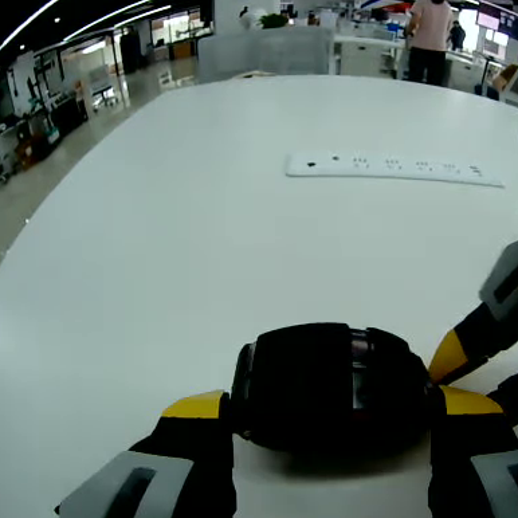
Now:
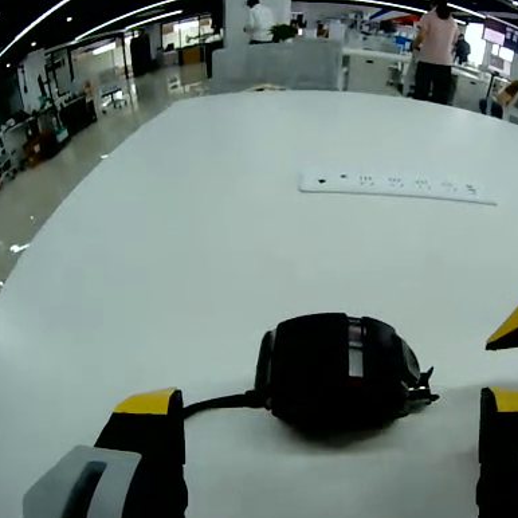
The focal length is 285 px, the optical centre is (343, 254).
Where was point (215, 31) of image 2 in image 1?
[205, 24]
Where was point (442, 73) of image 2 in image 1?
[436, 58]
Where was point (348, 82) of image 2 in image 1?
[340, 69]
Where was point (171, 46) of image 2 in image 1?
[161, 41]
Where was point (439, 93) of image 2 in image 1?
[433, 79]
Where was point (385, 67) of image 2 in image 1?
[378, 54]
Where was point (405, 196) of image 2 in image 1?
[403, 178]
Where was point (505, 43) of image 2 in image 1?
[499, 28]
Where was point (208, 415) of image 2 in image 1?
hidden
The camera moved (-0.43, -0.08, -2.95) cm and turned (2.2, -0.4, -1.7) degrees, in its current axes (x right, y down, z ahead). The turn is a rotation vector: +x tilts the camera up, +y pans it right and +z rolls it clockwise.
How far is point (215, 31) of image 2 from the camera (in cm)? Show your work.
Same point in image 1: (205, 24)
Lens distortion: too large to triangulate
Estimated depth ≈ 401.8 cm
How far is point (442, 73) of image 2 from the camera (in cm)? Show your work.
Same point in image 1: (436, 58)
Lens distortion: too large to triangulate
Estimated depth ≈ 235.4 cm
